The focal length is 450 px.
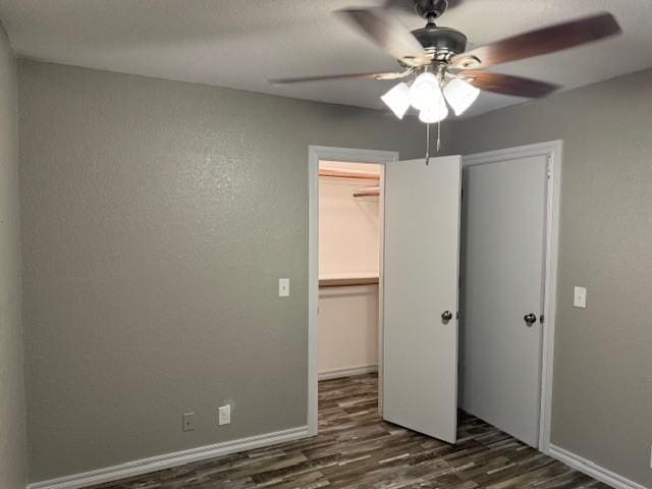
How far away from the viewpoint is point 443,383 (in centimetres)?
309

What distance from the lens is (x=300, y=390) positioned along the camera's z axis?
315 cm

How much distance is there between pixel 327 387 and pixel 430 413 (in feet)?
4.08

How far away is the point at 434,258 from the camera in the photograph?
3096mm

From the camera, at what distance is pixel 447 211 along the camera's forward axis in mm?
3021

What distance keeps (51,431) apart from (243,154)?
6.35ft

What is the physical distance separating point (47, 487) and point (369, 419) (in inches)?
84.0

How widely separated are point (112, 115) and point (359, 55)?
142 cm

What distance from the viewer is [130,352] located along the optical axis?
2.64 m

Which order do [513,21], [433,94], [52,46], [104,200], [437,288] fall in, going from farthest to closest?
[437,288] > [104,200] > [52,46] > [513,21] > [433,94]

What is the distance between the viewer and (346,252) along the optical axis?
4.77 metres

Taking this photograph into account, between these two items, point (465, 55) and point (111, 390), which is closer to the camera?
point (465, 55)

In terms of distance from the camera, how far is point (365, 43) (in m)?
2.04

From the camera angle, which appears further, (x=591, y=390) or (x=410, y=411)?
(x=410, y=411)

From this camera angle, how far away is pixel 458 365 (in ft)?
11.9

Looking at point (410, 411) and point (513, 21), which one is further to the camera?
point (410, 411)

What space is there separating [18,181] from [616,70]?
3.23 m

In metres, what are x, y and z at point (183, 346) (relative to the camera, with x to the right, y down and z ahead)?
(-0.88, 0.63, 2.77)

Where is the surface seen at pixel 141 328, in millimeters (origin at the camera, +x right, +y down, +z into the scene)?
(-1097, 499, 2654)

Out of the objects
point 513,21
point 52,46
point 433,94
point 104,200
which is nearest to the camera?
point 433,94

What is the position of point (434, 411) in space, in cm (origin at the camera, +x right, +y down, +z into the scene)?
(76, 117, 315)

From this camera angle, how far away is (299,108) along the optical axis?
9.96 feet

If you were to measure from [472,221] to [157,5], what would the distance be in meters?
2.60
